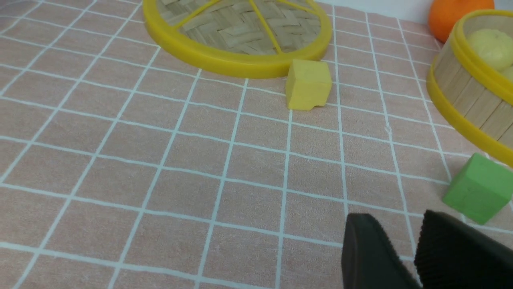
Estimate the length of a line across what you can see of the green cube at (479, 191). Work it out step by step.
Real size ≈ 4.8 cm
Edges: (465, 216), (497, 163)
Apparent size = √((497 - 465)² + (216 - 163)²) = 62 px
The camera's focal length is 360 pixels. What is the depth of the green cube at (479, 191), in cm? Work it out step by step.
Distance from the camera = focal length × real size / apparent size = 360 × 4.8 / 62 = 27.9 cm
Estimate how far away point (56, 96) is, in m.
0.301
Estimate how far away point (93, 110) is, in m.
0.298
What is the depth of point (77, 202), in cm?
23.8
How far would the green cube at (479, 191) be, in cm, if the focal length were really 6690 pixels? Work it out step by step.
Distance from the camera = focal length × real size / apparent size = 6690 × 4.8 / 62 = 517.9 cm
